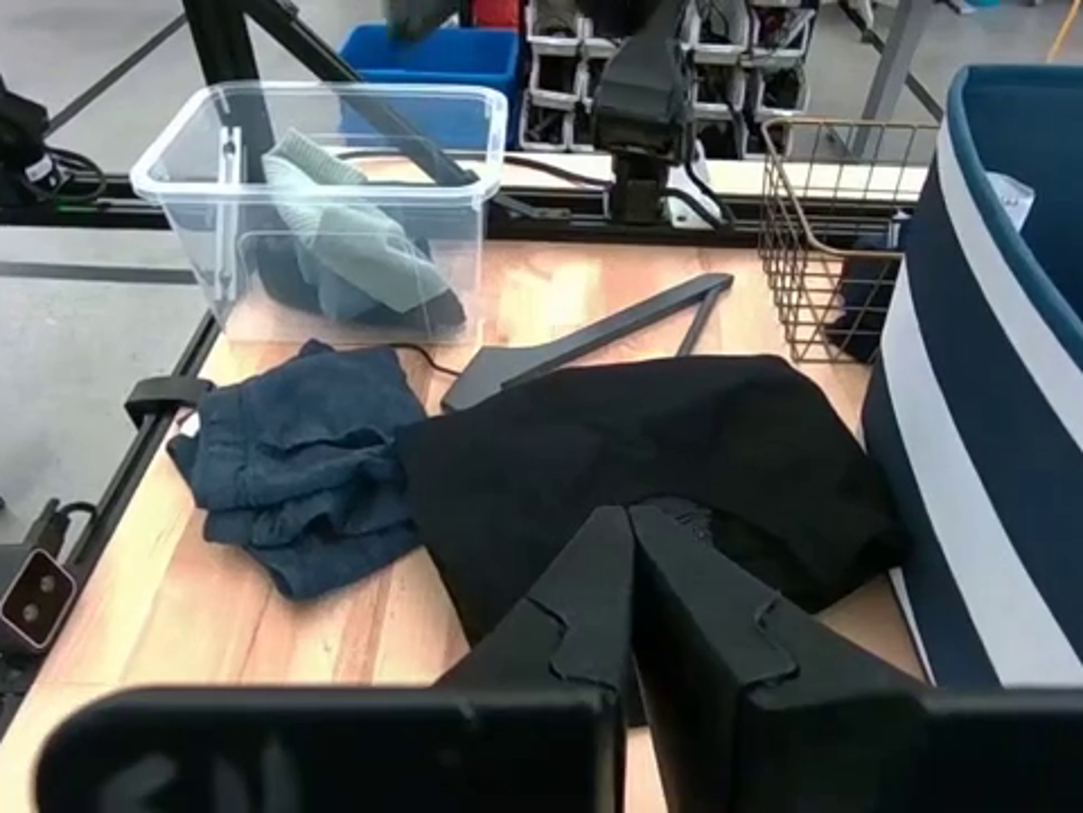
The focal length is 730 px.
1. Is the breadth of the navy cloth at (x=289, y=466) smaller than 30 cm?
yes
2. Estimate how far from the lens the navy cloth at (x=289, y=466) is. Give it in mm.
453 mm
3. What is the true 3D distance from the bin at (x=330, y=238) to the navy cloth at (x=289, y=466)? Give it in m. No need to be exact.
0.18 m
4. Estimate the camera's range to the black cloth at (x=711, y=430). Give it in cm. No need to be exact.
47 cm
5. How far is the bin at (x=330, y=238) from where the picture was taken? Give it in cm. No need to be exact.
53 cm
